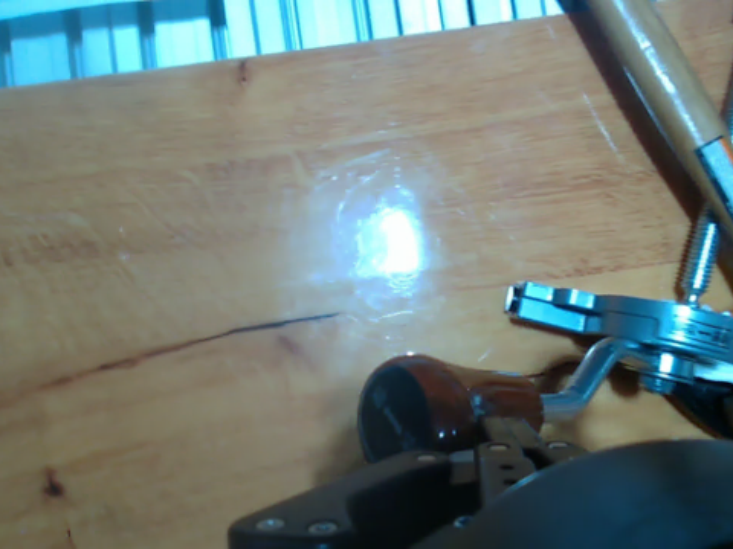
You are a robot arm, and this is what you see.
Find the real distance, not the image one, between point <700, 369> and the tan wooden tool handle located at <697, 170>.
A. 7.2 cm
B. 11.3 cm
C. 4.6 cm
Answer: B. 11.3 cm
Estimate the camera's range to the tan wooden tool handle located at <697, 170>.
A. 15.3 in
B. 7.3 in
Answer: A. 15.3 in
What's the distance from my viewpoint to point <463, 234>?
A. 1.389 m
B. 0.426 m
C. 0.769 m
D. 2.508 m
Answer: B. 0.426 m
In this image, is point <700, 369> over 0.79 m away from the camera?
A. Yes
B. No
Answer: B. No
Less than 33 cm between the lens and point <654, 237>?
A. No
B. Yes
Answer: A. No
